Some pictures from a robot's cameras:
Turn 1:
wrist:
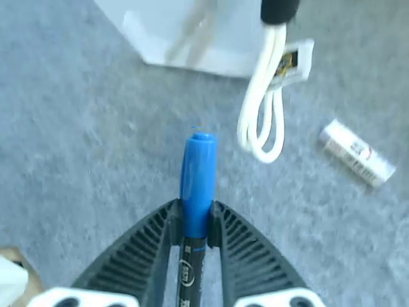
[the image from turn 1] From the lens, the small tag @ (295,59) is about 164 mm away.
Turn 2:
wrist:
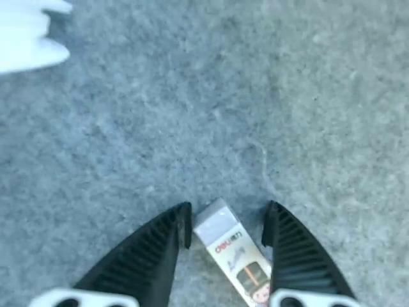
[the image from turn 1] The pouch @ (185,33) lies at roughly 231 mm from the camera.
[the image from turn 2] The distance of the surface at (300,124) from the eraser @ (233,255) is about 60 mm.
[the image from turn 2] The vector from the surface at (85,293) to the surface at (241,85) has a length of 90 mm.
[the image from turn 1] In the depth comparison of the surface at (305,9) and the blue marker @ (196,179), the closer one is the blue marker @ (196,179).
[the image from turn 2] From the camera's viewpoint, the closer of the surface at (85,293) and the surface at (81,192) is the surface at (85,293).
